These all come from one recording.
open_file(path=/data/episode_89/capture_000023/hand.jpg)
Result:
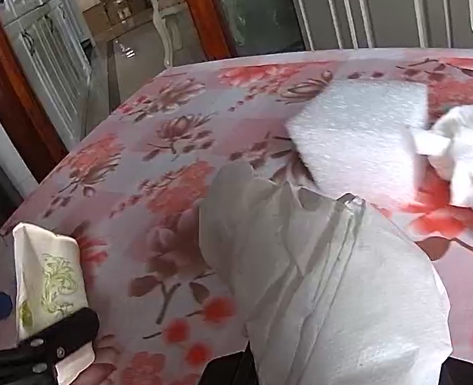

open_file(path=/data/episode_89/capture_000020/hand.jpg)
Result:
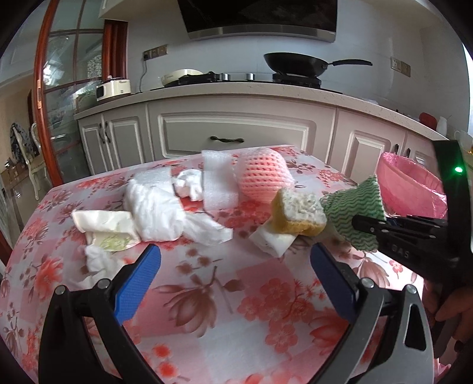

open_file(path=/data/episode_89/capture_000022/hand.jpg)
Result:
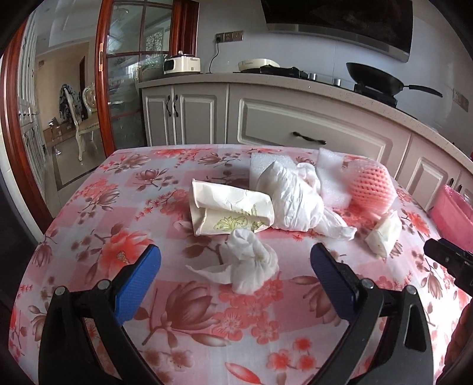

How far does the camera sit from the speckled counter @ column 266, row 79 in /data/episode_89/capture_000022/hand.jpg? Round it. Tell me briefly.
Approximately 22in.
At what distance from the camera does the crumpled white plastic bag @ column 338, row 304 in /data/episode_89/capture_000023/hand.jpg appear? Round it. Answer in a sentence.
Its depth is about 3in.
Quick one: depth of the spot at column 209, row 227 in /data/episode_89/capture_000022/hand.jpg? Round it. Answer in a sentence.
The camera is 8in from the spot at column 209, row 227 in /data/episode_89/capture_000022/hand.jpg.
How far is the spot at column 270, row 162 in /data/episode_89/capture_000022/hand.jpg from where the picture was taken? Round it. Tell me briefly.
About 10in from the camera.
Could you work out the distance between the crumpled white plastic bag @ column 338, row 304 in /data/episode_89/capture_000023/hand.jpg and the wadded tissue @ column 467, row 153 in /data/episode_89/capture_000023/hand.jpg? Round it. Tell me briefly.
About 6in.
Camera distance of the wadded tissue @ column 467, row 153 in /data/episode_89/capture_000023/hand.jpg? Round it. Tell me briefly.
Roughly 7in from the viewpoint.
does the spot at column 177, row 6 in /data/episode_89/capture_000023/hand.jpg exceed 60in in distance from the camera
yep
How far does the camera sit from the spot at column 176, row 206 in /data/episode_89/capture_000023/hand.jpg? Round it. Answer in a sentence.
That's 12in.
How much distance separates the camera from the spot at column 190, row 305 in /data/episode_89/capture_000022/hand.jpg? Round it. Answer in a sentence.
Its depth is about 5in.
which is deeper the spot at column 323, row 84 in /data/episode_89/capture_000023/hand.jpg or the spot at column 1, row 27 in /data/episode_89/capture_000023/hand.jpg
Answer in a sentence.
The spot at column 1, row 27 in /data/episode_89/capture_000023/hand.jpg is farther.
